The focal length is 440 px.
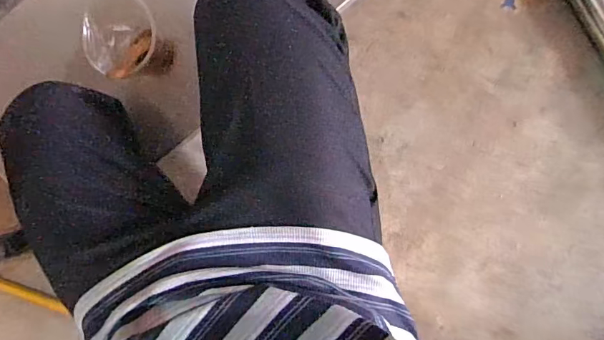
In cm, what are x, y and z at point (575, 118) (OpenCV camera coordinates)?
(47.9, -8.9, 77.3)

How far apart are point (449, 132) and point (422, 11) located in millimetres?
216

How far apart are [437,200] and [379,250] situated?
0.35 metres

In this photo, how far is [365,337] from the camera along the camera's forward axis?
35.1 cm

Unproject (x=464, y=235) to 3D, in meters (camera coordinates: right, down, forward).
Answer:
(0.302, 0.123, 0.810)

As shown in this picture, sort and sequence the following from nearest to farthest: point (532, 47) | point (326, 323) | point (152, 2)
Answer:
1. point (326, 323)
2. point (152, 2)
3. point (532, 47)

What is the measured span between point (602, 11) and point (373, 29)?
1.271 ft

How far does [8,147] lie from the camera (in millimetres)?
515

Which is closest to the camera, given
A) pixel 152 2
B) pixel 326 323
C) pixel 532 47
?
pixel 326 323

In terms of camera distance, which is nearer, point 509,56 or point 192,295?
point 192,295

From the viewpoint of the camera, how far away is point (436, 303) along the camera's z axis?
31.48 inches

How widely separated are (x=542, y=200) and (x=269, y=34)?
2.003 feet

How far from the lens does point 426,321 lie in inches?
31.32

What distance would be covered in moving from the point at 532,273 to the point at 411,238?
9.28 inches

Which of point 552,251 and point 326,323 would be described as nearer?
point 326,323

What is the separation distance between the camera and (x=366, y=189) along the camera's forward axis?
0.47 metres

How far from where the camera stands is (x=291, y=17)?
466mm

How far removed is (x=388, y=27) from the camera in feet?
2.54

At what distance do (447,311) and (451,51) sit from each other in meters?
0.47

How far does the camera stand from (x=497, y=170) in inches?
31.27

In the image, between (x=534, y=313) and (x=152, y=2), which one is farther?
(x=534, y=313)

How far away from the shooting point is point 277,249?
42.9cm

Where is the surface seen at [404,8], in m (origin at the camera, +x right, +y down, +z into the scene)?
(0.178, -0.278, 0.771)
